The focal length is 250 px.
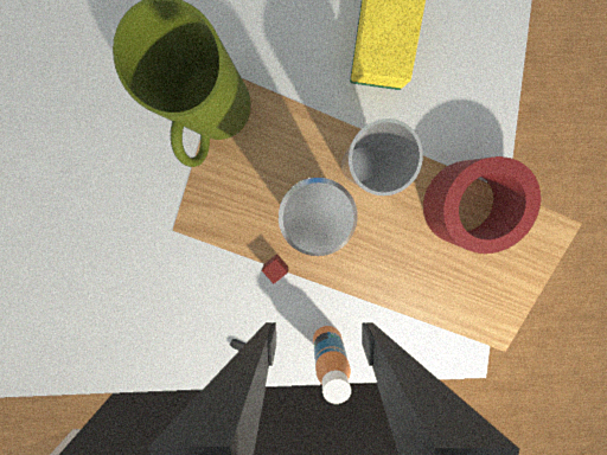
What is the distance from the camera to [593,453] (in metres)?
1.29

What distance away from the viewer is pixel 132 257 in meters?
0.33

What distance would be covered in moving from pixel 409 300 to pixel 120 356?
421mm

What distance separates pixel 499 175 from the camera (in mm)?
289

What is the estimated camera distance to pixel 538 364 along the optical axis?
1.19 m

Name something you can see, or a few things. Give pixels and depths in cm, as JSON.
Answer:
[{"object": "block", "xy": [275, 269], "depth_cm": 31.3}, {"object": "can", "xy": [318, 216], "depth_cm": 20.3}, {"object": "sponge", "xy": [387, 43], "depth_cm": 26.5}, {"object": "cup", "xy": [383, 158], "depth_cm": 29.0}, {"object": "bottle", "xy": [332, 364], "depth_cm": 28.7}, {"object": "plug", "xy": [236, 344], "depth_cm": 35.2}]

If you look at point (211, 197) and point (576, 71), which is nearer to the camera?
point (211, 197)

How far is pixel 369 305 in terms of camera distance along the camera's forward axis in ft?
1.16

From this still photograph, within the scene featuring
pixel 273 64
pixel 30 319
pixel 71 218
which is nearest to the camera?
pixel 273 64

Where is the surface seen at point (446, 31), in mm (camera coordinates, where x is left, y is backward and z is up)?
(-166, -290, 228)

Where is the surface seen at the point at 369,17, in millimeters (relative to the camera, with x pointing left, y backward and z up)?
(-69, -261, 220)

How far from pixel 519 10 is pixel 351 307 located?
0.41 meters

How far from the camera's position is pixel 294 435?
0.54m

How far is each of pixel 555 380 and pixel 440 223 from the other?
1582 mm

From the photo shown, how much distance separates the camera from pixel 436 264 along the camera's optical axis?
34.2 cm

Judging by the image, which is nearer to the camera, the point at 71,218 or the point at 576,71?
the point at 71,218

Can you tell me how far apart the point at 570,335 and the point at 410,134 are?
1.60 meters

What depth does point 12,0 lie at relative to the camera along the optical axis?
0.28m
